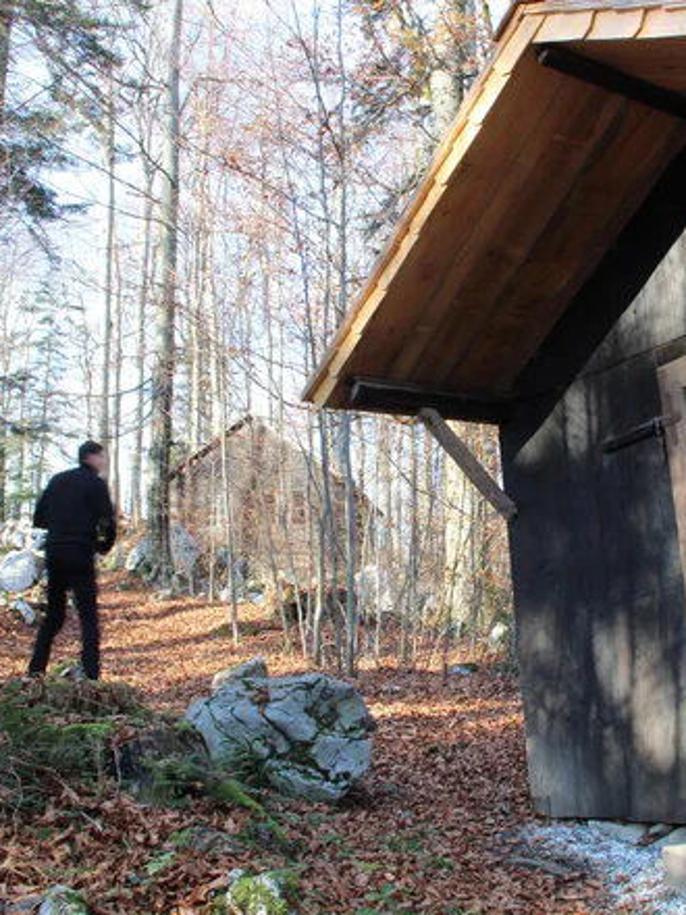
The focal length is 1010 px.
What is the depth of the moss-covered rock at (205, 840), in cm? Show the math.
Endpoints: (166, 843), (244, 848)
Actual size ≈ 35.0 cm
Apparent size = √((244 - 166)² + (848 - 843)²) = 78 px
Depth = focal length × actual size / apparent size = 1010 × 35.0 / 78 = 453.2 cm
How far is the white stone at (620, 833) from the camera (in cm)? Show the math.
Endpoints: (587, 827), (647, 832)
Actual size ≈ 36.7 cm
Apparent size = √((647 - 587)² + (832 - 827)²) = 60 px
Depth = focal length × actual size / apparent size = 1010 × 36.7 / 60 = 617.8 cm
